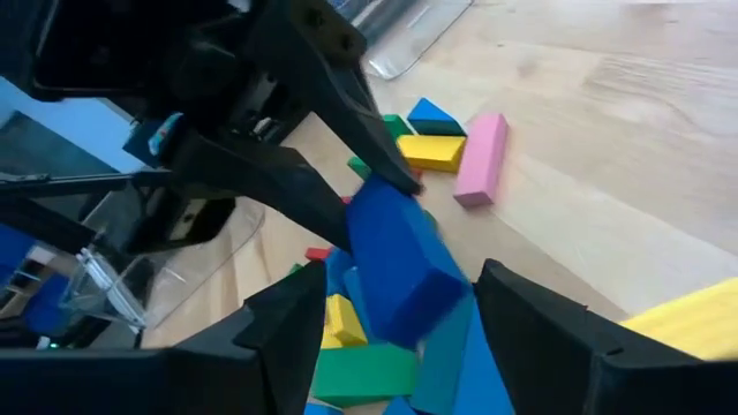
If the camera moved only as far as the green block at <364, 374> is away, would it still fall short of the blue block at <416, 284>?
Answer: No.
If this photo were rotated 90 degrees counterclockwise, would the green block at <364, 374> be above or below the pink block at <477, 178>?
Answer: Below.
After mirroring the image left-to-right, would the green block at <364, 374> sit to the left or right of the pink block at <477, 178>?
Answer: Right.
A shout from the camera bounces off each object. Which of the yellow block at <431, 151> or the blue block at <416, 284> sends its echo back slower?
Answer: The yellow block.
